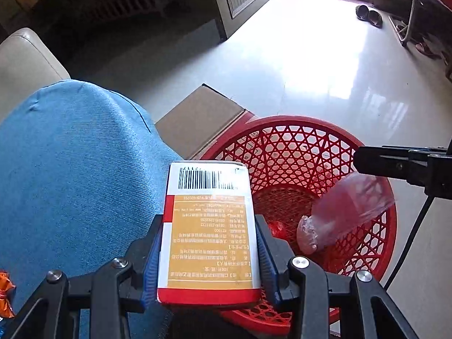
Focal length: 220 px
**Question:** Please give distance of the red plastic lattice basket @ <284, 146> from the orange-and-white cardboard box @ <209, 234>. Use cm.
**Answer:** roughly 22.2 cm

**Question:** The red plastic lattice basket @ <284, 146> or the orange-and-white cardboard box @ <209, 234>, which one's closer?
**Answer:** the orange-and-white cardboard box

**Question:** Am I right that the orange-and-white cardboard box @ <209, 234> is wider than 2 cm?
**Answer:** yes

